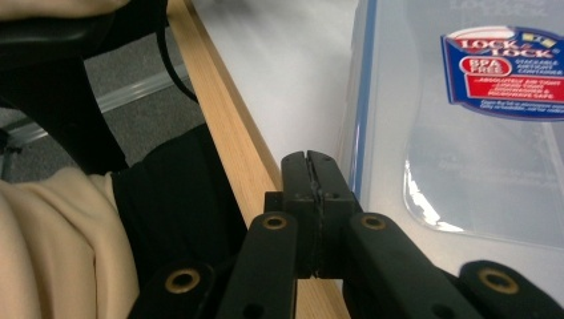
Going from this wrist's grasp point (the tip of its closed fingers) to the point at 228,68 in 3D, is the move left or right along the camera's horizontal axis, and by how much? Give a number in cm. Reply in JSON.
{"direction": "left", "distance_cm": 5.4}

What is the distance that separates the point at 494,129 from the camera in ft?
0.612

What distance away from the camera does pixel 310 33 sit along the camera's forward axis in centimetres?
25.6

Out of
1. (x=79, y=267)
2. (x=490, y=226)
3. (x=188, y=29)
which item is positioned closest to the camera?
(x=490, y=226)

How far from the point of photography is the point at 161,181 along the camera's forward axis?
0.972 ft

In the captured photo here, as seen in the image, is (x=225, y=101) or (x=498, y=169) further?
(x=225, y=101)

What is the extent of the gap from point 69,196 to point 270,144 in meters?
0.207

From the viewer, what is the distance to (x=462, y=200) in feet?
0.552

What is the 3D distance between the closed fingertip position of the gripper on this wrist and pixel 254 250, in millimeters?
53

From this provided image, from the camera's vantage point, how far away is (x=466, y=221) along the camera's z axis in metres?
0.162

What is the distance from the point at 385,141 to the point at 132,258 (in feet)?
0.732

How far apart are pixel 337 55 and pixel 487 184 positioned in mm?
145

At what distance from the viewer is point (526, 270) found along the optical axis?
0.486 ft

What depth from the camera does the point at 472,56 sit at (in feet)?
0.711

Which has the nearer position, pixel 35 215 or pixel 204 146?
pixel 35 215

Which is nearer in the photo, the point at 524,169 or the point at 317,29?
the point at 524,169

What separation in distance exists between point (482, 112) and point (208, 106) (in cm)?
20.0

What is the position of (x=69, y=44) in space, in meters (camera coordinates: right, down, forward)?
(-0.184, -0.101, 0.250)

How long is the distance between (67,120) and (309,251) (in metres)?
0.369

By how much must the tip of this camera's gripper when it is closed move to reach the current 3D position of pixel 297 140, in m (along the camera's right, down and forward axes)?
(0.003, -0.022, 0.090)

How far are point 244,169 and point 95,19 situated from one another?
0.660 feet

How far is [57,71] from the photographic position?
295 millimetres

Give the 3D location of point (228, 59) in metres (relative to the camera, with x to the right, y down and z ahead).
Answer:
(-0.046, -0.088, 0.249)

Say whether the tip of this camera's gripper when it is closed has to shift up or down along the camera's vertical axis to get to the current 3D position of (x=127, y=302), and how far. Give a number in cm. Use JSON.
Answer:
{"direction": "down", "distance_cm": 9.9}

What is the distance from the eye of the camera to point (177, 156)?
308 millimetres

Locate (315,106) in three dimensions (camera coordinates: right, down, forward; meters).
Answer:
(0.026, -0.040, 0.215)

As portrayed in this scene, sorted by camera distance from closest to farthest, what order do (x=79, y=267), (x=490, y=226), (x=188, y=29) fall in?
(x=490, y=226) < (x=79, y=267) < (x=188, y=29)
